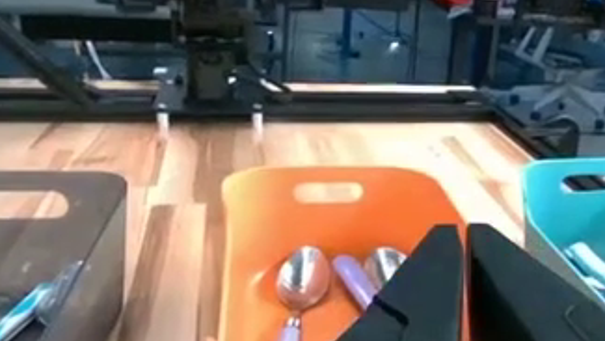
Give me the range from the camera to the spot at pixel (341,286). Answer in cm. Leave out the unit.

42.5

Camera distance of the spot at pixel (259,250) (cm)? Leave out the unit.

43.3

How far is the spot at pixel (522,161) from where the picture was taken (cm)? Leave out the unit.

66.3

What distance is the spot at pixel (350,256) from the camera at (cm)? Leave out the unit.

44.3

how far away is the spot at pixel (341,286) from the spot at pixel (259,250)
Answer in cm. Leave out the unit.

6.2

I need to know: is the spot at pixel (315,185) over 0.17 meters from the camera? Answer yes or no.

Yes

